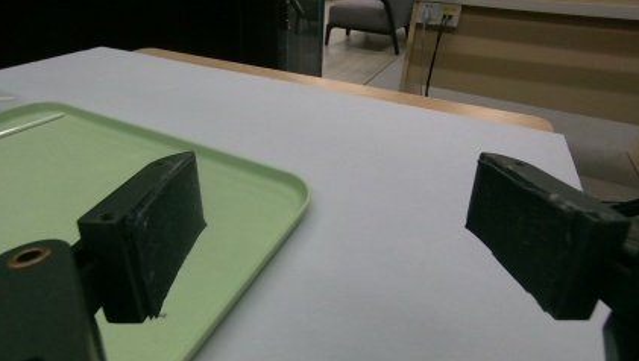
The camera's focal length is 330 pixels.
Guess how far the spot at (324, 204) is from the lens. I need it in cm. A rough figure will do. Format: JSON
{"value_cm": 28}

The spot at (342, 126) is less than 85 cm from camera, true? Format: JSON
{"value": true}

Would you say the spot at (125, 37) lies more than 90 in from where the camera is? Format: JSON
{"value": false}

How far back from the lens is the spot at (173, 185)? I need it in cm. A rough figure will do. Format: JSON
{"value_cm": 8}

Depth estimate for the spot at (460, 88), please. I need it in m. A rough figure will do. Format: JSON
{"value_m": 1.50}

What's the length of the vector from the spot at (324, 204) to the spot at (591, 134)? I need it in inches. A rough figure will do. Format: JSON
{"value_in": 106}

